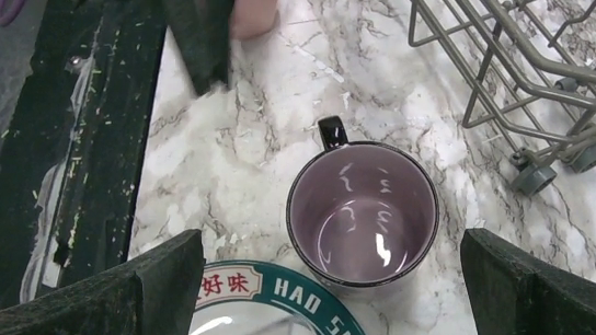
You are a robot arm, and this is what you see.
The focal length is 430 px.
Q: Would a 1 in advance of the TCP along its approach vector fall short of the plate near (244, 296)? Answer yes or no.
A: Yes.
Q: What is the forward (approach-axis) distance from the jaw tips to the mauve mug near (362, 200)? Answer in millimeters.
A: Approximately 120 mm.
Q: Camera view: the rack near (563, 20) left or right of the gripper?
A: Right.
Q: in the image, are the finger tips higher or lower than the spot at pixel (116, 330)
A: Higher.
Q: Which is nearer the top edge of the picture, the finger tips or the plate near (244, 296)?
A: The finger tips.
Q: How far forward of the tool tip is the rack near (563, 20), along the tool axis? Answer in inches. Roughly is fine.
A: Approximately 12 in.
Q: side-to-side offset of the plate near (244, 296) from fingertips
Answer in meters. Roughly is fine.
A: 0.07 m to the left.
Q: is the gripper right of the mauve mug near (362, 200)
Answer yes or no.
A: No.
